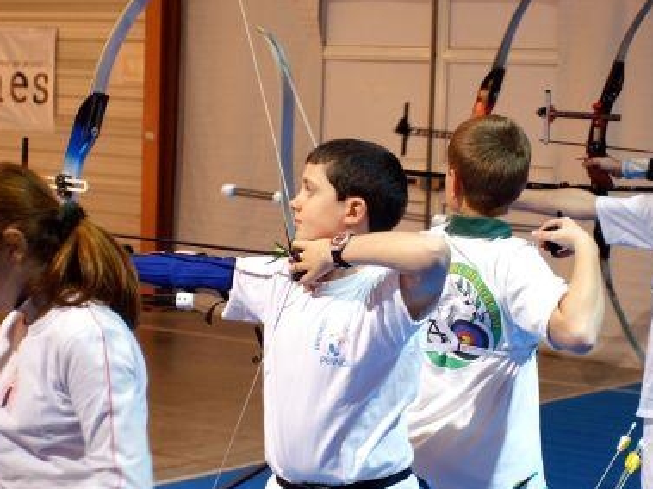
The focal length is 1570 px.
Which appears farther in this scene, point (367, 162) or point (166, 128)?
point (166, 128)

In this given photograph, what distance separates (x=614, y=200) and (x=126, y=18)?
1.32m

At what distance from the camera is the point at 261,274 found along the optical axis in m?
2.80

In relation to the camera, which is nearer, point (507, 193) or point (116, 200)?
point (507, 193)

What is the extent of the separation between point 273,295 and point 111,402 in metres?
0.80

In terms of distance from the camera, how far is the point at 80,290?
2.11 meters

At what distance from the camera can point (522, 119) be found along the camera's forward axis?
29.6 feet

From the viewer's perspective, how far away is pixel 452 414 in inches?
121

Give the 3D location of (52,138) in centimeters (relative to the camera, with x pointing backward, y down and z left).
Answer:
(-1127, -76, 197)

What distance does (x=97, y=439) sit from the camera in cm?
200

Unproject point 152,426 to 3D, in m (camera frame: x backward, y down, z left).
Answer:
(-6.65, 0.77, 0.74)

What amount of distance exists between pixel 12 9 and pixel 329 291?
9.36m

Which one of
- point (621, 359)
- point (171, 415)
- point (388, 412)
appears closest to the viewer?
point (388, 412)

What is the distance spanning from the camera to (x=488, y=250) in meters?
3.00

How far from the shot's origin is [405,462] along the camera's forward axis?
103 inches

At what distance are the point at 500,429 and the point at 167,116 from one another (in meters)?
7.70

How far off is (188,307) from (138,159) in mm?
7776

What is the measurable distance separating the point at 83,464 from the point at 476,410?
118 centimetres

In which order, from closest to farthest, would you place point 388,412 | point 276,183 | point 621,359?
point 388,412 < point 621,359 < point 276,183

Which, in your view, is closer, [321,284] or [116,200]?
[321,284]

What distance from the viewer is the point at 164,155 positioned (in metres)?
10.6

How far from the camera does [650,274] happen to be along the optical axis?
8.55 m

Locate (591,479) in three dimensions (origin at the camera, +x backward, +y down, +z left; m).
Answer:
(-5.71, 0.86, -0.97)
